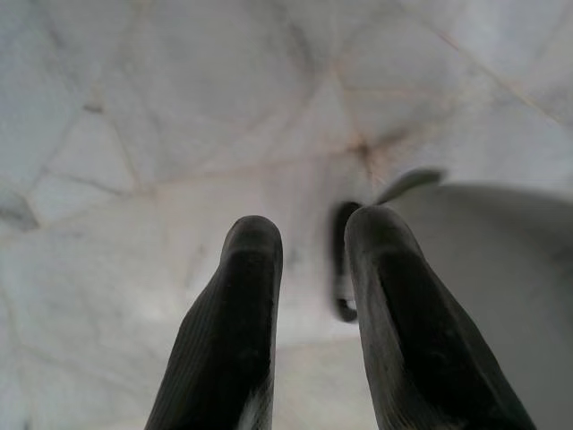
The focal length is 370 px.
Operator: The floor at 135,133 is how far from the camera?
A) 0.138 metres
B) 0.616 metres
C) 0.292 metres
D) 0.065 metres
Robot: B
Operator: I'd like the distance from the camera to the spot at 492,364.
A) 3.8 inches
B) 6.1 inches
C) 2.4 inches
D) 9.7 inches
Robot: C
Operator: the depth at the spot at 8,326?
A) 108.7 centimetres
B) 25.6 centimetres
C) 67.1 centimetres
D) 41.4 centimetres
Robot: C
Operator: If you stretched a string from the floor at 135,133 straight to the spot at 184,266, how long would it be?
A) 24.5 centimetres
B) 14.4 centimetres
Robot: A
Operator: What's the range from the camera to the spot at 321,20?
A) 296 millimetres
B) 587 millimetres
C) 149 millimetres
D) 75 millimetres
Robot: B
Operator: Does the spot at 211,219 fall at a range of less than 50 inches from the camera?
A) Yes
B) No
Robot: A
